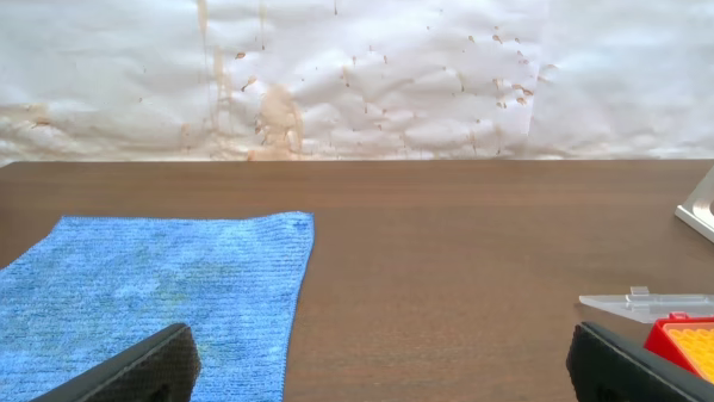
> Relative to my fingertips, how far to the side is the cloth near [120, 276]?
Left 257 mm
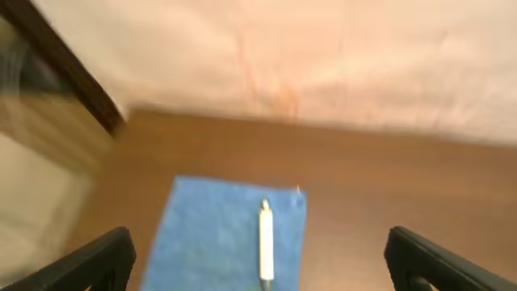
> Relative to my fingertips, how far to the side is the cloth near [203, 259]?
Left 108 mm
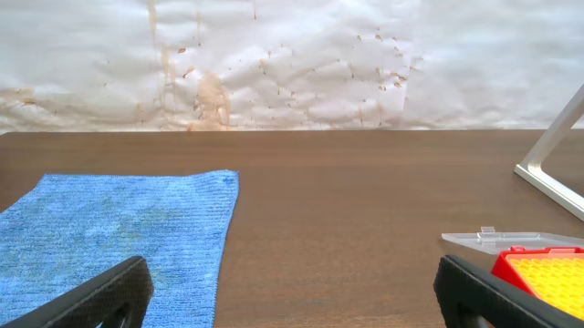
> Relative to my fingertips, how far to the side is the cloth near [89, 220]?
Left 259 mm
